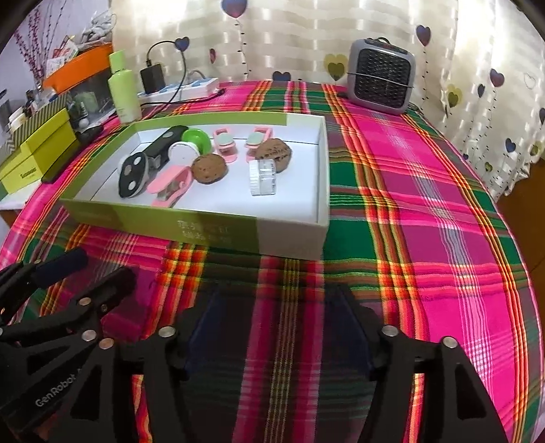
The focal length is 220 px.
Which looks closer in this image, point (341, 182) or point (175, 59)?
point (341, 182)

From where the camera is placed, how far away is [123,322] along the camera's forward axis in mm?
106

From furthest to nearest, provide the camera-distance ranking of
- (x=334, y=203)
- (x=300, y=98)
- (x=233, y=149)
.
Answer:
(x=300, y=98) > (x=233, y=149) > (x=334, y=203)

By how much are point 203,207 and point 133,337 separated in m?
0.109

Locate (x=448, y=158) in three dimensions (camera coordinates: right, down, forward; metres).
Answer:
(0.254, -0.096, 0.235)

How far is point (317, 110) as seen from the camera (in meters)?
0.305

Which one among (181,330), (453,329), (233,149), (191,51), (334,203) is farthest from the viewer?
(191,51)

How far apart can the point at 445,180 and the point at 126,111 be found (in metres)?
0.502

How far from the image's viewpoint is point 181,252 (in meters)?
0.140

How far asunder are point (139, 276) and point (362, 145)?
0.255 meters

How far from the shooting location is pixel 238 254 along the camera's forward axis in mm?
138

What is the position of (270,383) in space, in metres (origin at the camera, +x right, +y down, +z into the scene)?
(-0.001, 0.080, 0.089)

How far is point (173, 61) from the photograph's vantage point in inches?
17.25

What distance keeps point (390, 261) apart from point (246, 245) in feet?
0.314

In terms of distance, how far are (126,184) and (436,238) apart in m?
0.276

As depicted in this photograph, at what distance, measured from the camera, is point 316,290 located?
0.399 ft

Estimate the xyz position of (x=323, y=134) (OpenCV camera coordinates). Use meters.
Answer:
(0.045, -0.078, 0.181)

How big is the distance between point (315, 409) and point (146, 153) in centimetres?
24.9

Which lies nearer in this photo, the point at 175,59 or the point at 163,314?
the point at 163,314

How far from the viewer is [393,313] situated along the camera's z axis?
108 mm

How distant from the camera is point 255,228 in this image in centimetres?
11.9

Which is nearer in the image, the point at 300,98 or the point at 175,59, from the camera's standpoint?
the point at 300,98

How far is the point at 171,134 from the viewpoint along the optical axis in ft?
0.694
